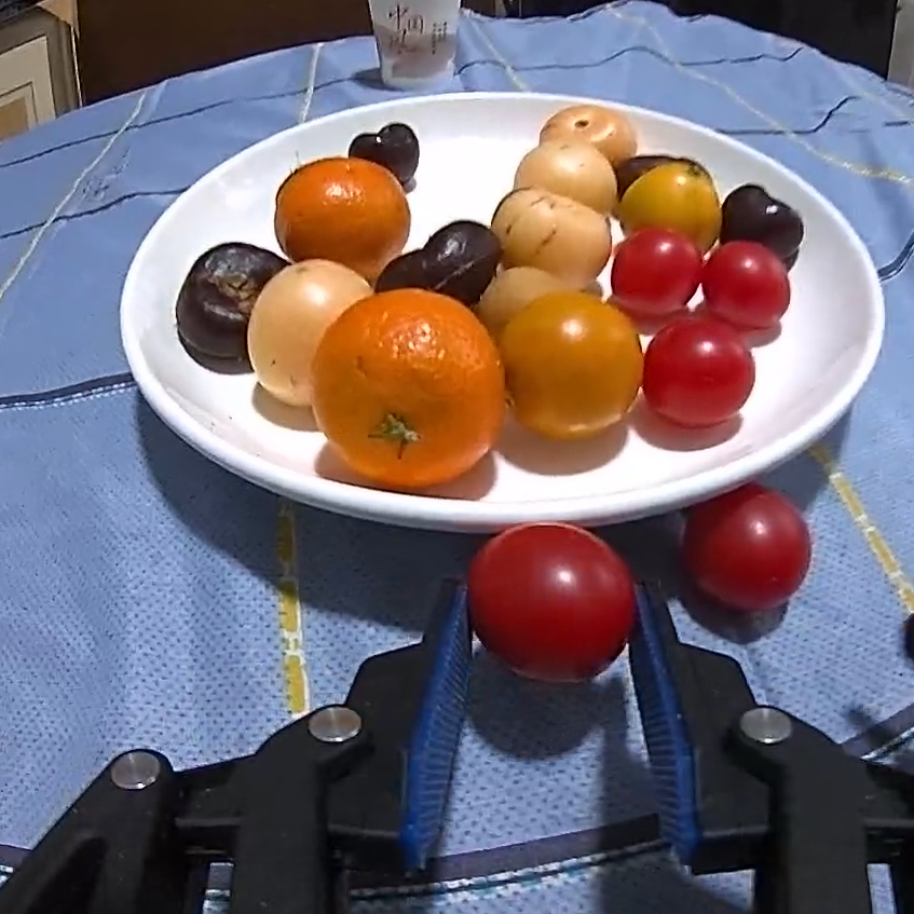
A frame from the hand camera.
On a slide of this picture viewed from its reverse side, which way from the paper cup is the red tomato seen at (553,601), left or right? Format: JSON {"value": "left"}
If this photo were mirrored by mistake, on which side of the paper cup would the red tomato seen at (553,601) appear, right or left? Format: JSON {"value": "left"}
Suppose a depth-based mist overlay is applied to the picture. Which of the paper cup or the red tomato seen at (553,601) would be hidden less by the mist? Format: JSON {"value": "the red tomato"}
